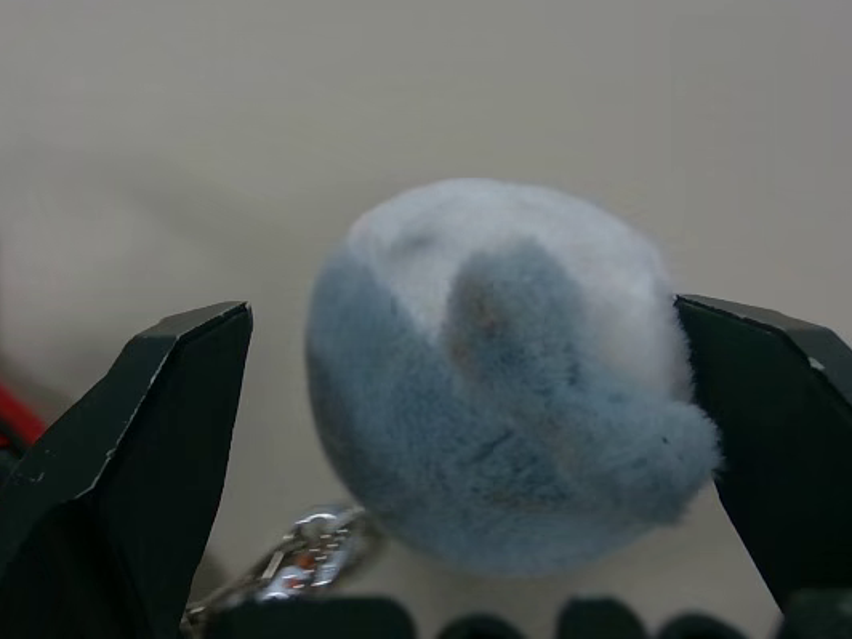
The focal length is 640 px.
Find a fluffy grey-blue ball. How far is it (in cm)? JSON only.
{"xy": [497, 367], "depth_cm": 7.4}
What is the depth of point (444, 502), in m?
0.08
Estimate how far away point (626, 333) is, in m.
0.08
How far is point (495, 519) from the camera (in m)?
0.08
